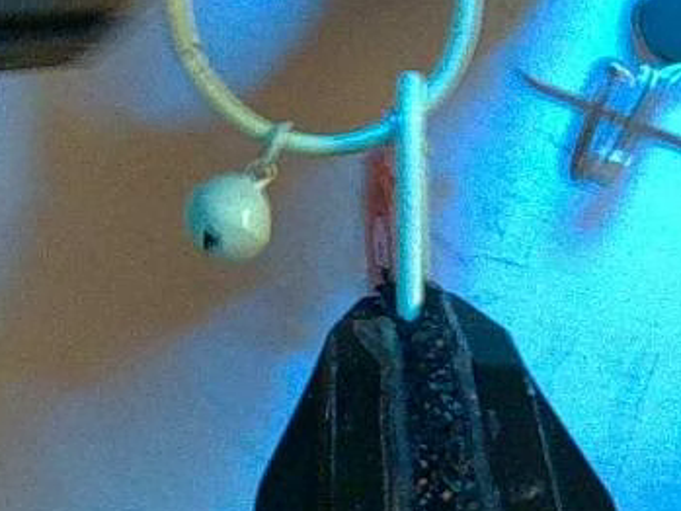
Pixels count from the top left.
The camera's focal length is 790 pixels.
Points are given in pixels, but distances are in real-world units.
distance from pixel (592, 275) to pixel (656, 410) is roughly 22 mm
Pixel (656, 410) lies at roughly 118 mm from the camera.
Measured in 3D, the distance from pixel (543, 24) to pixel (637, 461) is 73 mm.
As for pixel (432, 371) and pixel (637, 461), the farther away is pixel (637, 461).
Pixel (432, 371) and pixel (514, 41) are 77 mm apart.
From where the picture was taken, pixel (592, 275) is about 127 mm away.
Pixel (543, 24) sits 136 mm from the camera.
